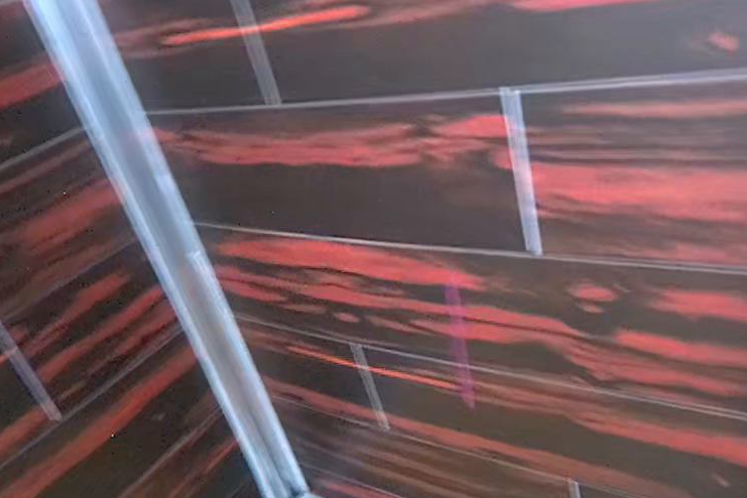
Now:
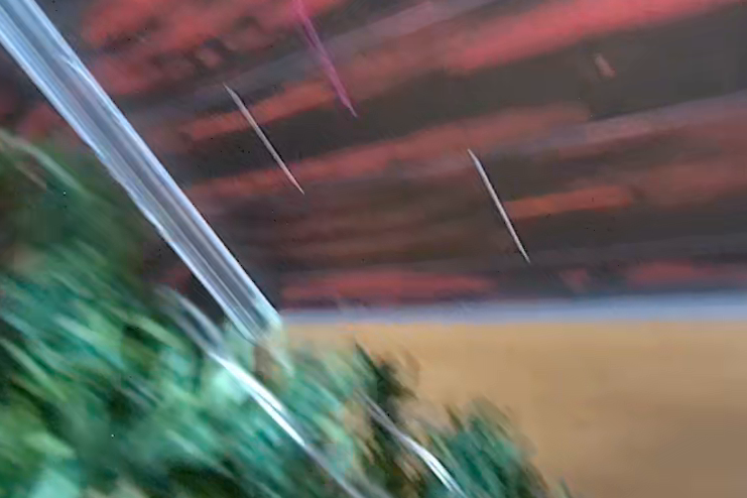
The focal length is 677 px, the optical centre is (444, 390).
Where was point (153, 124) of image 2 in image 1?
[260, 327]
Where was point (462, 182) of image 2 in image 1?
[553, 491]
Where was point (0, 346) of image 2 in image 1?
out of view
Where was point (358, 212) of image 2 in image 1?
[436, 464]
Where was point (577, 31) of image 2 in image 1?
[706, 452]
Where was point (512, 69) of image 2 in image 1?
[637, 448]
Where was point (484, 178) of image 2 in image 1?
out of view
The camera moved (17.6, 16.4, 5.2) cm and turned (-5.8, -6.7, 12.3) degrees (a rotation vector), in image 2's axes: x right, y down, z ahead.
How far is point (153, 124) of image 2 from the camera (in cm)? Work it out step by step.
In image 1: (260, 327)
Lens distortion: small, but non-square pixels can throw off triangulation
Depth by eye ≈ 75.9 cm
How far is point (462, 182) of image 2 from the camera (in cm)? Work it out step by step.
In image 1: (553, 491)
Lens distortion: small, but non-square pixels can throw off triangulation
Depth by eye ≈ 59.6 cm
